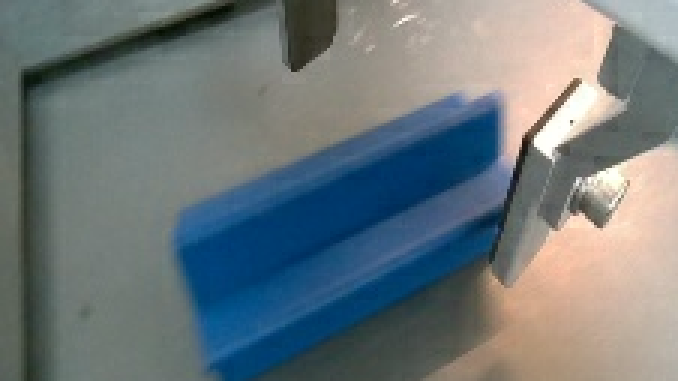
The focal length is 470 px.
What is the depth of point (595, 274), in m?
0.162
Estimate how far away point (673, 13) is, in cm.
5.8
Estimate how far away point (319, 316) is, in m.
0.129
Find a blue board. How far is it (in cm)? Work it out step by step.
Pixel: (277, 265)
Edges: (197, 305), (504, 168)
Size in pixels = √((504 - 197)² + (305 - 168)²) = 336 px
Physical size ≈ 9.7 cm
Distance from the camera = focal length × physical size / size in pixels = 470 × 9.7 / 336 = 13.6 cm
